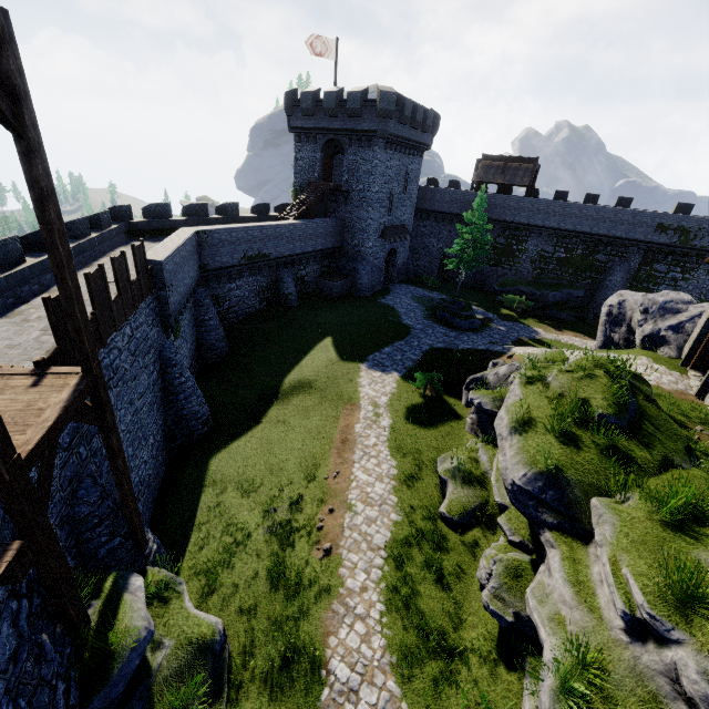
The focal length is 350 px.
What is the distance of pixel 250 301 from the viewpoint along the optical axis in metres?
28.6

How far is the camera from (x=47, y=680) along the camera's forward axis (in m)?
5.82

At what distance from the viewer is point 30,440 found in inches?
227

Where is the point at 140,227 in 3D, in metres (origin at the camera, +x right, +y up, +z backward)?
(-13.96, 8.26, -23.08)

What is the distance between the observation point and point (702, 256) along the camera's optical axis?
32.4 meters

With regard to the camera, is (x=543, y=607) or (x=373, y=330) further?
(x=373, y=330)

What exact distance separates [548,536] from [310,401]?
45.1 ft

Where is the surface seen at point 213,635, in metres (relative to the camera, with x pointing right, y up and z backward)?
(-3.54, -7.04, -8.88)

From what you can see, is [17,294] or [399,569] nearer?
[399,569]

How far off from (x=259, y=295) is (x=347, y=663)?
2516 centimetres

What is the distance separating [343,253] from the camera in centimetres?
3631

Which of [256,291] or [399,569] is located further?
[256,291]

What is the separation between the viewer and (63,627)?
6.77 m

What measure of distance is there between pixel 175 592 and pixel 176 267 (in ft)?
45.3

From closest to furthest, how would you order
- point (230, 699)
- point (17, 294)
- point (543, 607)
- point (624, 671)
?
1. point (624, 671)
2. point (543, 607)
3. point (230, 699)
4. point (17, 294)

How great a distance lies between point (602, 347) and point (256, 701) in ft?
75.2

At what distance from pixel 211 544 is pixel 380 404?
9.72 meters

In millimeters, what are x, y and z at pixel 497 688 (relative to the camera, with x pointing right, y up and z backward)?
(3266, -7604, -8070)

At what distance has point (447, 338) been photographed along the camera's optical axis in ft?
87.1

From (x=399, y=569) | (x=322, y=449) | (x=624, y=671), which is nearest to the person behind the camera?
(x=624, y=671)

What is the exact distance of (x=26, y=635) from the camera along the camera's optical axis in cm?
575

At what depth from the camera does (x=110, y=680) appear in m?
6.71

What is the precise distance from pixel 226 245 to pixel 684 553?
84.4 ft
